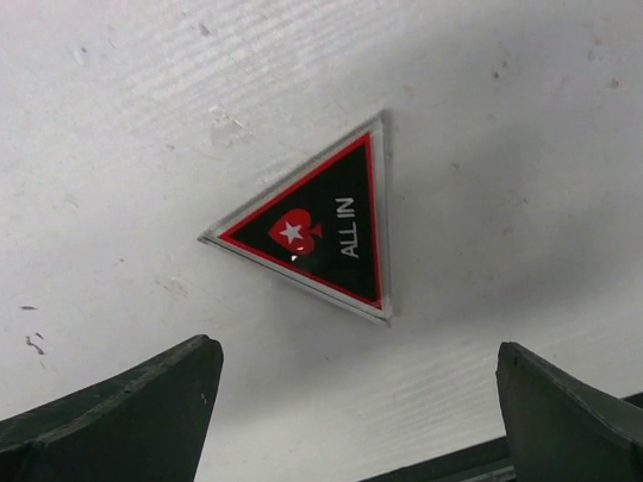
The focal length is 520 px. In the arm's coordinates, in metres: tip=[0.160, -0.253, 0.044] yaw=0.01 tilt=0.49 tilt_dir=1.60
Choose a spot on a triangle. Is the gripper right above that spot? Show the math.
Triangle: at (307, 229)
Going straight down, the gripper lands at: (360, 309)
Error right in the picture ≈ -0.017 m
Error up in the picture ≈ 0.028 m
Picture right, in the arm's axes = (cos(yaw), sin(yaw)) = (cos(0.01), sin(0.01)) = (1.000, 0.010)
Picture up, in the arm's axes = (-sin(yaw), cos(yaw)) = (-0.010, 1.000)
Move = error right × picture right + error up × picture up = -0.017 × (1.000, 0.010) + 0.028 × (-0.010, 1.000) = (-0.017, 0.028) m
Target = tip + move = (0.160, -0.253) + (-0.017, 0.028) = (0.143, -0.225) m
Distance to move = √((-0.017)² + 0.028²) = 0.033 m
Lined up (within 0.02 m)? 0.033 ≥ 0.02, so no
